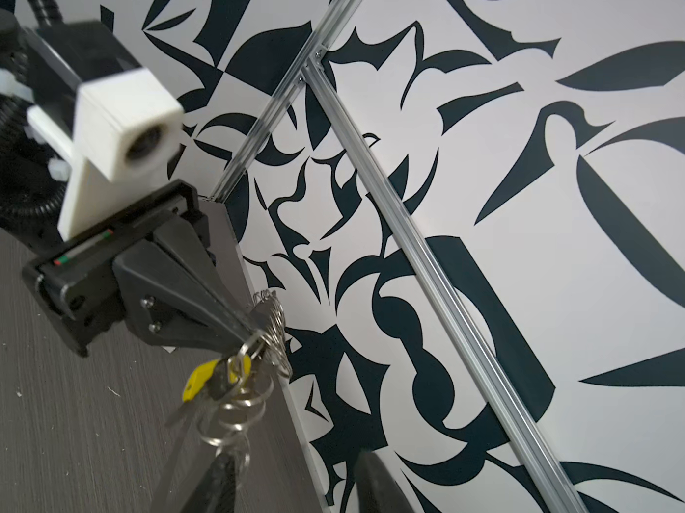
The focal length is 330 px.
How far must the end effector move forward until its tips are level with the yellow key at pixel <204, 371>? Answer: about 69 millimeters
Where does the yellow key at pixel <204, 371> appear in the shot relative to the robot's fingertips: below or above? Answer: above
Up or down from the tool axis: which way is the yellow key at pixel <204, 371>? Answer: down
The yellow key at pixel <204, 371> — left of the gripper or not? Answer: yes
